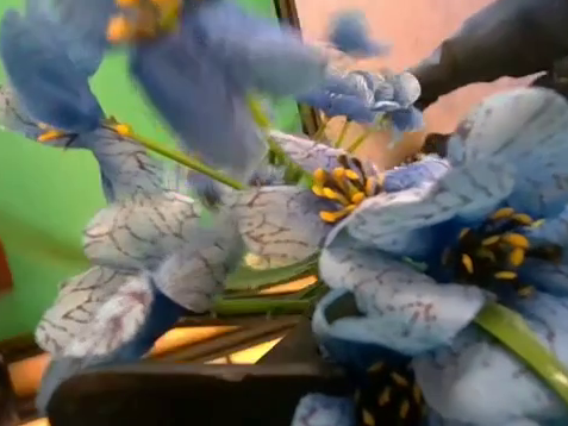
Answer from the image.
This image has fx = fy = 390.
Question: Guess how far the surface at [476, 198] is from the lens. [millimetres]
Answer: About 69 mm

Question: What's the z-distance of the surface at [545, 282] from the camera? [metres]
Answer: About 0.067 m

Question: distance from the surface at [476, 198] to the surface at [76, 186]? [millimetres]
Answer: About 392 mm

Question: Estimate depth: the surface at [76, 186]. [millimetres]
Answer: About 383 mm

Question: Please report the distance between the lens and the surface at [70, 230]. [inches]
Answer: About 15.0 in

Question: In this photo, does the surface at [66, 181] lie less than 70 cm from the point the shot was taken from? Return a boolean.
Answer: True

